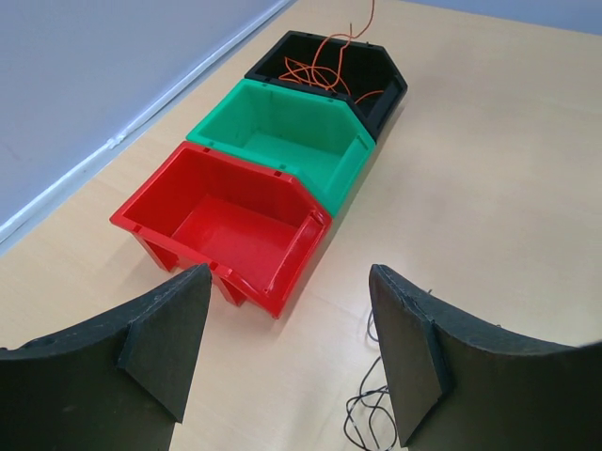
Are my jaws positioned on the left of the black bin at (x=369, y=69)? yes
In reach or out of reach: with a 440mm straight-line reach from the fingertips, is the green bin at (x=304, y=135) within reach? yes
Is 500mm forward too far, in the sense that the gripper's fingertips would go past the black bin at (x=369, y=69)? yes
